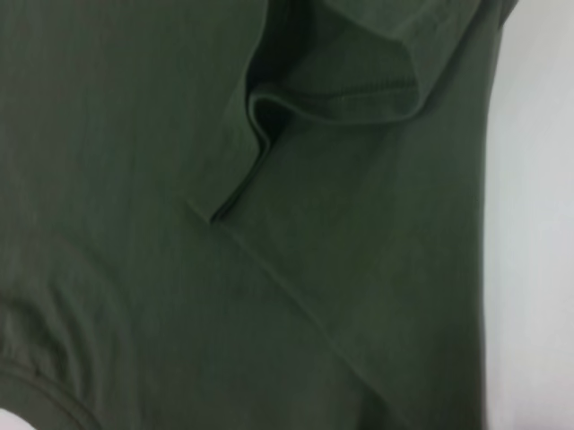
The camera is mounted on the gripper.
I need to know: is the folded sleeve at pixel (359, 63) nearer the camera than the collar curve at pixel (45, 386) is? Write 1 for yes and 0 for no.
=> 1
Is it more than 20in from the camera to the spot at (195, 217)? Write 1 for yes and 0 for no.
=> 0
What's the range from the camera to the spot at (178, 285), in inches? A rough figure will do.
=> 10
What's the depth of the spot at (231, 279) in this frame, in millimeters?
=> 252
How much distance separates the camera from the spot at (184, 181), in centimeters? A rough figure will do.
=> 28
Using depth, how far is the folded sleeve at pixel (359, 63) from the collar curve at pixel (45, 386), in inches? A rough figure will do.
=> 9
